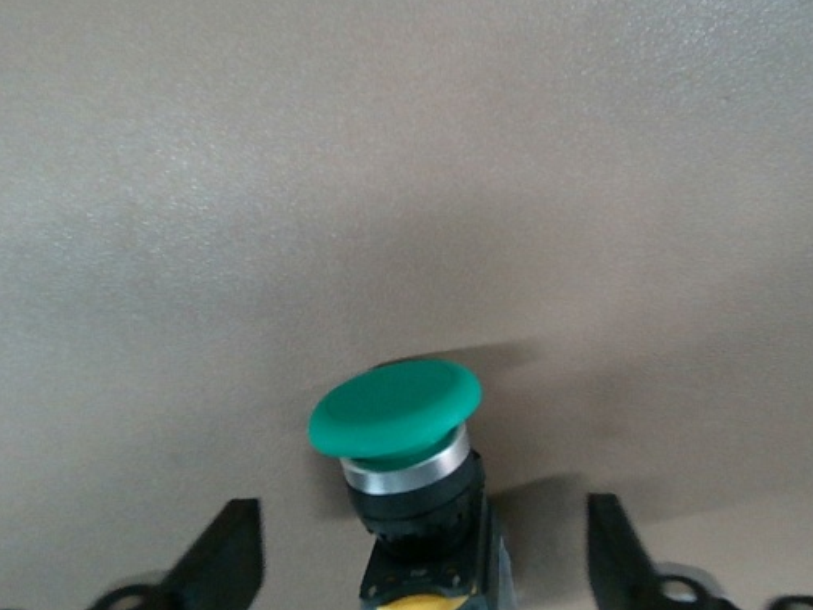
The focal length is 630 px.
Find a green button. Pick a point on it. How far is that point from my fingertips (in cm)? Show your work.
Where the fingertips would meet: pixel (426, 516), depth ≈ 16.4 cm
Green button: pixel (393, 411), depth ≈ 13.4 cm
Forward = object depth − fingertip depth = 13.4 − 16.4 = -3.0 cm
Right of the fingertips ≈ -0.5 cm
Down from the fingertips ≈ -3.4 cm
Straight-line distance = √(forward² + right² + down²) = √((-3.0)² + (-0.5)² + (-3.4)²) = 4.6 cm
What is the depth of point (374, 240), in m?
0.148
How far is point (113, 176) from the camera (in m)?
0.148
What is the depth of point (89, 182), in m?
0.148
